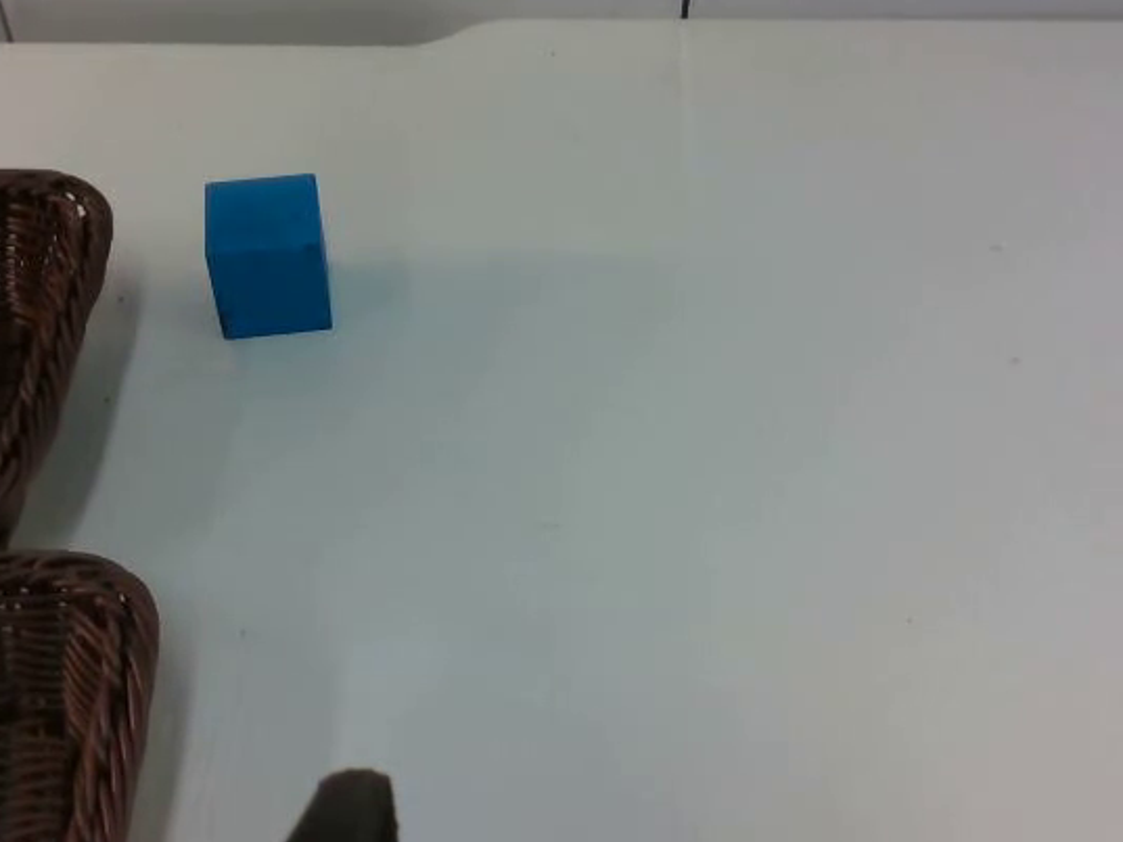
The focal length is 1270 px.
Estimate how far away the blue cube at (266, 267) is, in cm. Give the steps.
True size ≈ 6.6 cm
Endpoints: (259, 180), (272, 332)
Apparent size = √((272 - 259)² + (332 - 180)²) = 153 px
Distance = focal length · true size / apparent size = 1270 · 6.6 / 153 = 54.8 cm
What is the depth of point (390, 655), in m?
0.459
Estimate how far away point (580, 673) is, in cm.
45.1
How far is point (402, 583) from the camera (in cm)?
48.0
